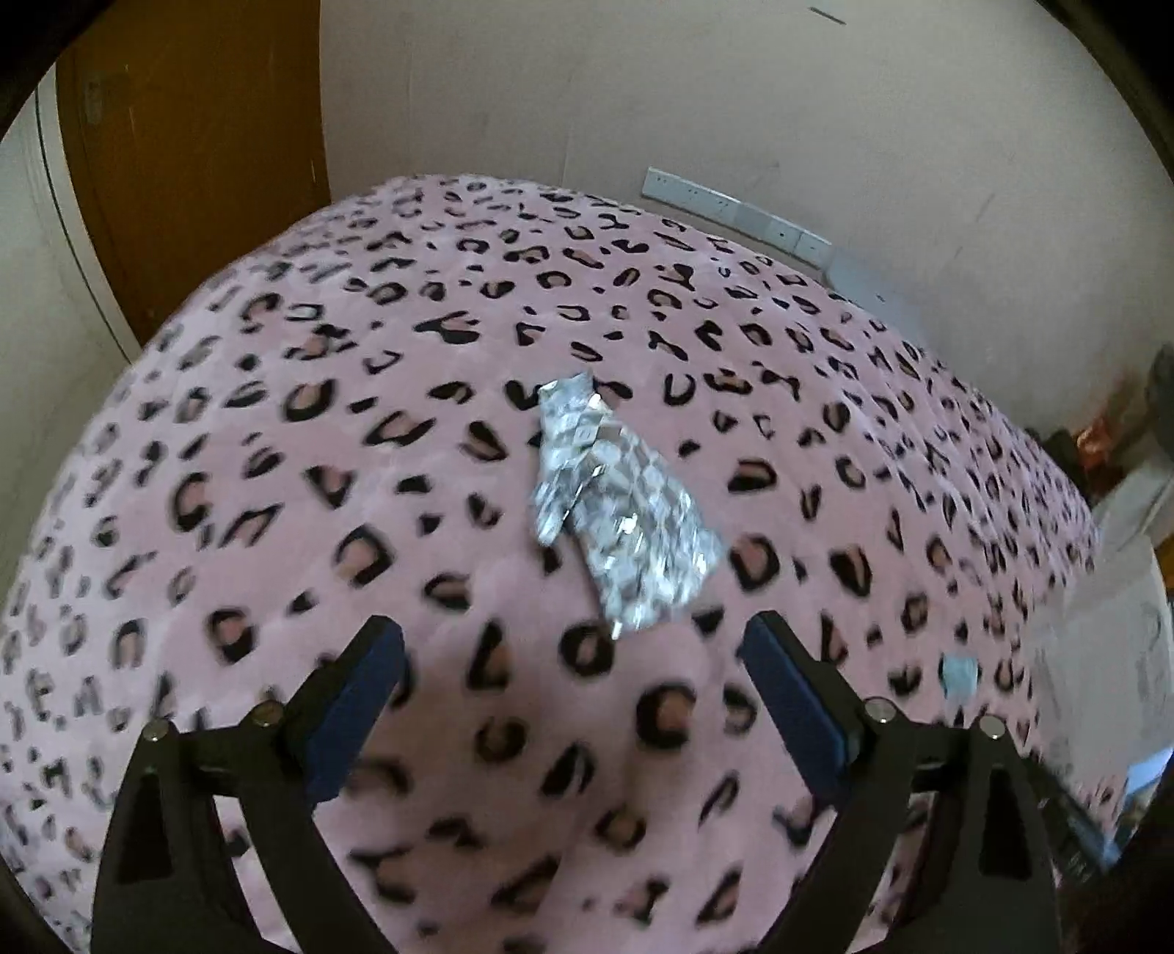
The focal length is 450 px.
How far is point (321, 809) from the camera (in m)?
0.15
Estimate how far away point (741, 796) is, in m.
0.18
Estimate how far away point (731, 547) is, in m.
0.25
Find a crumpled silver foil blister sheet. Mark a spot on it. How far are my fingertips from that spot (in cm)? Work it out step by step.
Where the fingertips would meet: at (573, 609), depth: about 13.1 cm
Crumpled silver foil blister sheet: at (621, 505), depth: about 21.0 cm
Ahead = object depth - fingertip depth = 21.0 - 13.1 = 7.9 cm
Right of the fingertips: about 2.2 cm
Down from the fingertips: about -2.8 cm
Straight-line distance = sqrt(ahead^2 + right^2 + down^2) = sqrt(7.9^2 + 2.2^2 + (-2.8)^2) = 8.7 cm
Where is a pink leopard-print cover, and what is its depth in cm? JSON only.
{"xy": [293, 454], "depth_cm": 22.6}
